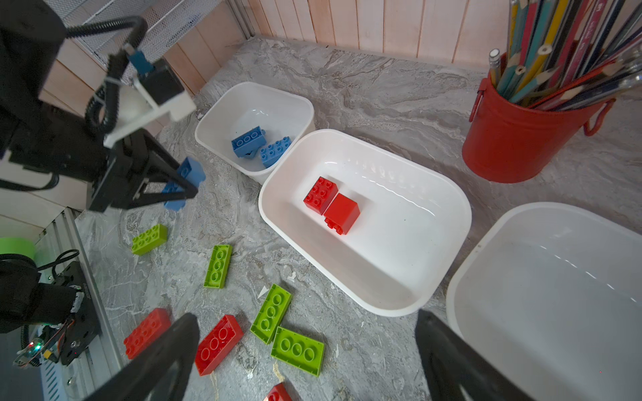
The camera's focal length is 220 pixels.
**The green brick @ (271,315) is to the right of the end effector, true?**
No.

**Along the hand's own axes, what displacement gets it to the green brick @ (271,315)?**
Left by 54 mm, then down by 183 mm, then forward by 145 mm.

